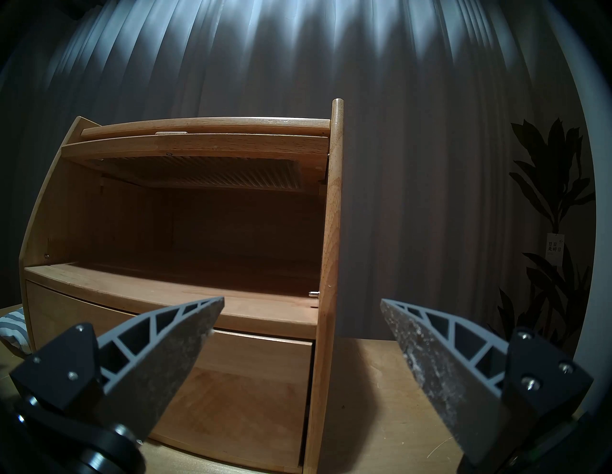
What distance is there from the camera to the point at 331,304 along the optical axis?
18.2cm

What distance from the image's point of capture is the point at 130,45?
1.154m

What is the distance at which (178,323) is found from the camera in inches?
3.00

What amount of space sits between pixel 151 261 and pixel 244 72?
1.180 m

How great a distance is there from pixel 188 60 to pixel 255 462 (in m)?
1.604

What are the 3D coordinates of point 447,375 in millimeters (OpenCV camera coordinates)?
(43, 42, 61)

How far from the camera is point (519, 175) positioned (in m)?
0.853

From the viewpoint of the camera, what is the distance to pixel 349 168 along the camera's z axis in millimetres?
1063

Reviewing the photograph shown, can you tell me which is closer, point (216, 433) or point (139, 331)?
point (139, 331)

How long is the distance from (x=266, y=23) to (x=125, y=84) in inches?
35.25

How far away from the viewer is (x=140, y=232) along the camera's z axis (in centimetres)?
44.9

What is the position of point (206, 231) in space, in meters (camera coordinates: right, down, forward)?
(-0.231, -0.009, 0.550)

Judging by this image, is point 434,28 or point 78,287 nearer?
point 78,287

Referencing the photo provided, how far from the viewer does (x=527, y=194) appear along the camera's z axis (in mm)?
821

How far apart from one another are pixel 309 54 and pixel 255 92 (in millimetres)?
347

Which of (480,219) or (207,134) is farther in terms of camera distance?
(480,219)

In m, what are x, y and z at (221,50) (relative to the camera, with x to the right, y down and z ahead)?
(-0.445, -1.013, 1.128)

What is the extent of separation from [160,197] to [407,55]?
130.8 centimetres

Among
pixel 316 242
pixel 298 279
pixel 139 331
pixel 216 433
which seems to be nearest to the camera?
pixel 139 331

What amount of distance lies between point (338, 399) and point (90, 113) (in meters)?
1.891

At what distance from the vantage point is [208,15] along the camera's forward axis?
1102mm

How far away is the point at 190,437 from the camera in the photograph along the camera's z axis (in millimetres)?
193

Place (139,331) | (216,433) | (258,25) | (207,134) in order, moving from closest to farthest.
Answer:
(139,331) < (216,433) < (207,134) < (258,25)
